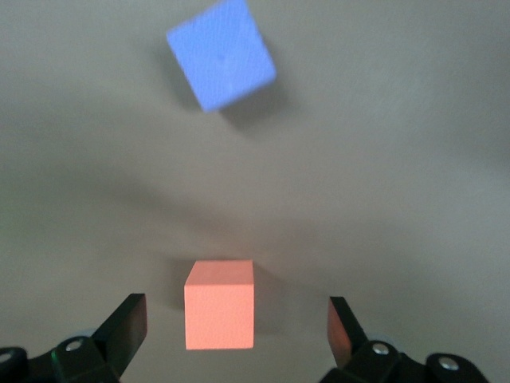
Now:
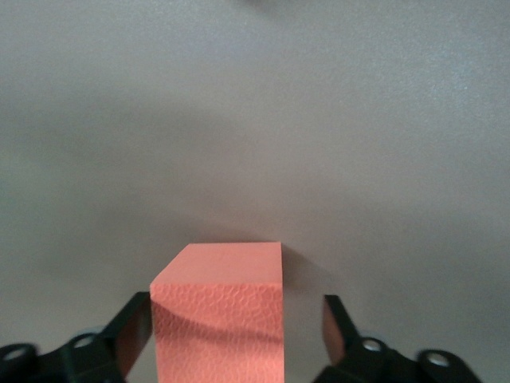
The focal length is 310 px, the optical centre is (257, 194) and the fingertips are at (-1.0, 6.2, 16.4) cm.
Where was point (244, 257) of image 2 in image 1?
[230, 270]
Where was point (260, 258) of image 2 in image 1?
[240, 269]
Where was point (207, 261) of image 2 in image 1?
[210, 274]
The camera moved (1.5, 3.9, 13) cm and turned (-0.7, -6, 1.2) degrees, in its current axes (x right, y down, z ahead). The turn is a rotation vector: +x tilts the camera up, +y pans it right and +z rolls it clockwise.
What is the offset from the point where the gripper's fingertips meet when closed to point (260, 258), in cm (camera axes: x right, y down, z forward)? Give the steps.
Same point in image 1: (240, 269)
Lens distortion: small, but there's too little parallax to triangulate reliably
Estimated depth ≈ 15.9 cm
Right of the camera = (x − centre x) × depth ÷ focal length = (260 − 257) × 15.9 ÷ 310 = 0.2 cm
Down from the camera = (y − centre y) × depth ÷ focal length = (258 − 194) × 15.9 ÷ 310 = 3.3 cm
From the fingertips = (right, down, depth) − fingertips = (0.2, 3.3, 15.9) − (-1.0, 6.2, 16.4) = (1.2, -2.9, -0.5) cm
Is that point where the fingertips would close? no
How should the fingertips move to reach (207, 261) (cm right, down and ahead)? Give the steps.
Same point in image 1: (210, 274)
Lens distortion: small
Corrected for the turn = (210, 274) rotated by (0.7, 6, -1.2) degrees = (245, 270)
Disparity in x = 245 − 207 = 38 px
Pixels from centre = 245 − 257 = -12 px
Depth = (focal length × move right − pixels from centre × move ahead) ÷ disparity = (310 × 1.5 − (-12) × 13) ÷ 38 = (465 − (-156)) ÷ 38 = 621 ÷ 38 = 16.3 cm
Right of the camera = (x − centre x) × depth ÷ focal length = (207 − 257) × 16.3 ÷ 310 = -2.6 cm
Down from the camera = (y − centre y) × depth ÷ focal length = (261 − 194) × 16.3 ÷ 310 = 3.5 cm
From the fingertips = (right, down, depth) − fingertips = (-2.6, 3.5, 16.3) − (-1.0, 6.2, 16.4) = (-1.6, -2.7, -0.1) cm
Is that point where the fingertips would close? no
